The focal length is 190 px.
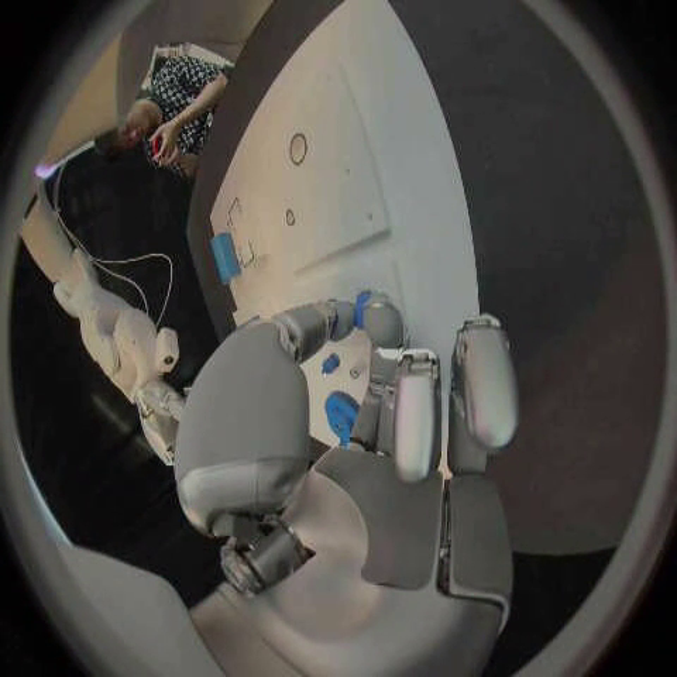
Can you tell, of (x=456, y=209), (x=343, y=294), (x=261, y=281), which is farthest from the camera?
(x=261, y=281)

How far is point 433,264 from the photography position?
0.11 m

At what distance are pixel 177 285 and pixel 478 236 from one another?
2.606 feet

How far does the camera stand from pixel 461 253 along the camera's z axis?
0.10 meters

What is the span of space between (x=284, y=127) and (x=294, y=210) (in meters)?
0.07

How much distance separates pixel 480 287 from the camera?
3.79 inches

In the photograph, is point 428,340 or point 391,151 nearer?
point 391,151

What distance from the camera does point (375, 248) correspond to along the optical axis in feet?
0.42

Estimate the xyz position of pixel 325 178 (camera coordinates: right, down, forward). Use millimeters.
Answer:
(-12, -97, 126)

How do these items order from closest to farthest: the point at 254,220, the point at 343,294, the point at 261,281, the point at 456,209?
1. the point at 456,209
2. the point at 343,294
3. the point at 254,220
4. the point at 261,281

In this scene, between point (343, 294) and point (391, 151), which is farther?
point (343, 294)

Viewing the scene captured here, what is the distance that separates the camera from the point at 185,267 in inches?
20.85

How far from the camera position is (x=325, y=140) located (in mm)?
114

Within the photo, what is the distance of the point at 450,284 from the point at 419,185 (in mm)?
52

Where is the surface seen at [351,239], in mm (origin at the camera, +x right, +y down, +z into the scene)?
(8, -58, 131)

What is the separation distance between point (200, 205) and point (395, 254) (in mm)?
475

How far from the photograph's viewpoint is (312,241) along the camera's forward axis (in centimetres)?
15.5

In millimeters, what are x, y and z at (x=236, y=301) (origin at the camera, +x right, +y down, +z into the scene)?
(-193, -57, 323)

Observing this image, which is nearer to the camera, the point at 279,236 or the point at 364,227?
the point at 364,227

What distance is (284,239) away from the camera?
0.582 feet

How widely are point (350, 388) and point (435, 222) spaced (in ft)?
0.48

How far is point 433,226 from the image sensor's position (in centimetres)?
10.0

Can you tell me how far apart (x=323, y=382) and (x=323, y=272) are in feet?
0.35
